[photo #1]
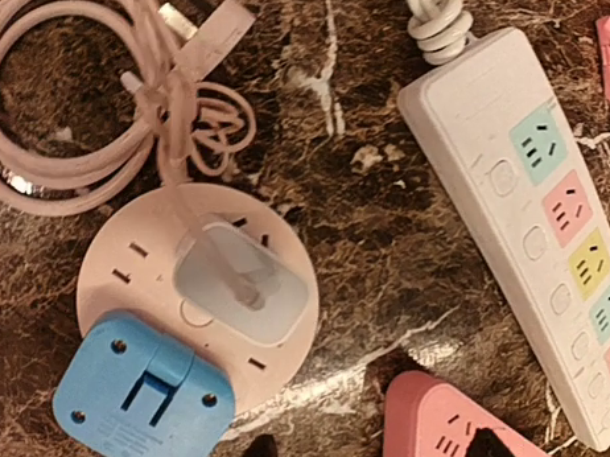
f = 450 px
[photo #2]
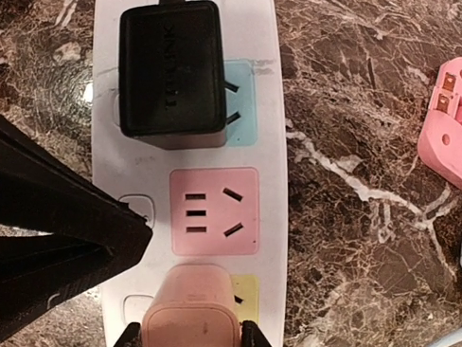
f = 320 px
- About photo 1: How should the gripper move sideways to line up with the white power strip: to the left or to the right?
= right
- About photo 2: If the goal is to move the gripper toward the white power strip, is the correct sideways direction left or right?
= left
